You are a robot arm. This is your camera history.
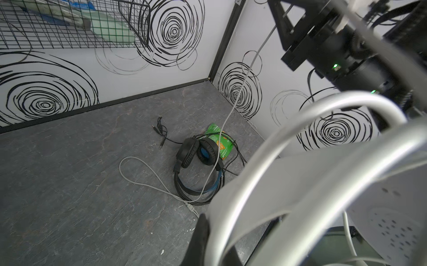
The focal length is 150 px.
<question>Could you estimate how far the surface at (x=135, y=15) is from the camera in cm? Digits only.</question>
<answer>47.5</answer>
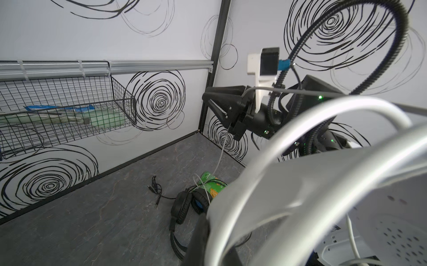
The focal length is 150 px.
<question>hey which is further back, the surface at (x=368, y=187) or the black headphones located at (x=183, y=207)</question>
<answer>black headphones located at (x=183, y=207)</answer>
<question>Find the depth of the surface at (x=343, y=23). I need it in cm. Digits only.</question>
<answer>48.2</answer>
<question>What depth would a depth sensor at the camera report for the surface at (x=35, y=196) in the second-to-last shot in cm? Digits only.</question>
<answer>37.3</answer>
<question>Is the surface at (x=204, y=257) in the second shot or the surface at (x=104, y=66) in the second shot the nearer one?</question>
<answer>surface at (x=204, y=257) in the second shot</answer>
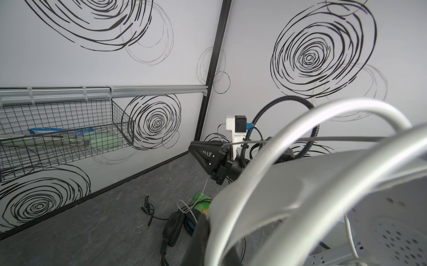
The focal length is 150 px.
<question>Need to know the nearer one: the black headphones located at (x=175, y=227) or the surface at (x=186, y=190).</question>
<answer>black headphones located at (x=175, y=227)</answer>
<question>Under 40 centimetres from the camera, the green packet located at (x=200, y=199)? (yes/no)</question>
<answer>no</answer>
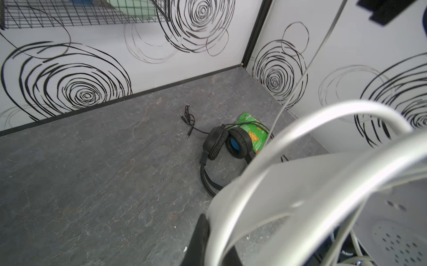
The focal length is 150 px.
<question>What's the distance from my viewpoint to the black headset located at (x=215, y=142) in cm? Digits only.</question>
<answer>43.6</answer>
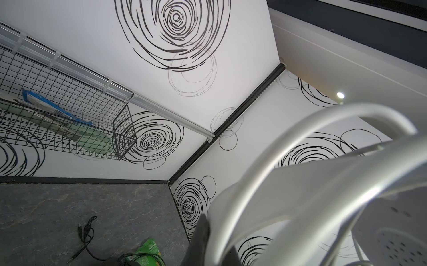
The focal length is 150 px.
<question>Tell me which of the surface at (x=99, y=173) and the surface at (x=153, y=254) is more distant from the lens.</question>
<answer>surface at (x=99, y=173)</answer>
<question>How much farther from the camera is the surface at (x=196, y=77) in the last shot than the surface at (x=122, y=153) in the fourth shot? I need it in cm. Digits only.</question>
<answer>12.5</answer>
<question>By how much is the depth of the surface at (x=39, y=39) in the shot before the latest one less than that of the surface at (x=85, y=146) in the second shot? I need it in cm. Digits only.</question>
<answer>19.1</answer>
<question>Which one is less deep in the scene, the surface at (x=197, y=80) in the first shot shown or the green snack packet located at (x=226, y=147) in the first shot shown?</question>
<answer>green snack packet located at (x=226, y=147) in the first shot shown</answer>
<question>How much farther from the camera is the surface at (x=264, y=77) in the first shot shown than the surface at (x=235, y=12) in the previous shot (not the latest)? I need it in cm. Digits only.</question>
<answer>11.9</answer>
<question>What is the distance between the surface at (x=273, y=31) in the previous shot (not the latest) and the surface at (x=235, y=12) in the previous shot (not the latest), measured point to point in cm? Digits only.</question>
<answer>19.9</answer>
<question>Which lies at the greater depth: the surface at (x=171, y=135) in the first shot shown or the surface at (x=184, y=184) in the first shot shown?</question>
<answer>surface at (x=171, y=135) in the first shot shown</answer>
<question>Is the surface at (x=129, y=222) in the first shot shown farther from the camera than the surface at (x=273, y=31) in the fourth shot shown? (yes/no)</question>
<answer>no</answer>
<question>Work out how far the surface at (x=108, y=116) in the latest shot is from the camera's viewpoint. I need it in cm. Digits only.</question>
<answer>48.6</answer>
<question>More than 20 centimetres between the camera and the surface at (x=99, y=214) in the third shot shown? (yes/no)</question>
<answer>yes</answer>
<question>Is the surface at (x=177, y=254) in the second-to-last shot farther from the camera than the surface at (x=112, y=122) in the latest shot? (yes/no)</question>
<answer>no</answer>
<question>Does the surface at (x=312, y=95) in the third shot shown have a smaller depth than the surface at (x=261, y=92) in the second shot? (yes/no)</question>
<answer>no</answer>
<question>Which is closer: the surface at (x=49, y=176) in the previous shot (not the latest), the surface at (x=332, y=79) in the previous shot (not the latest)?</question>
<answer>surface at (x=49, y=176) in the previous shot (not the latest)</answer>
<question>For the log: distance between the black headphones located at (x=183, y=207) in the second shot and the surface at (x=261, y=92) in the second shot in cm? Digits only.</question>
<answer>43.7</answer>
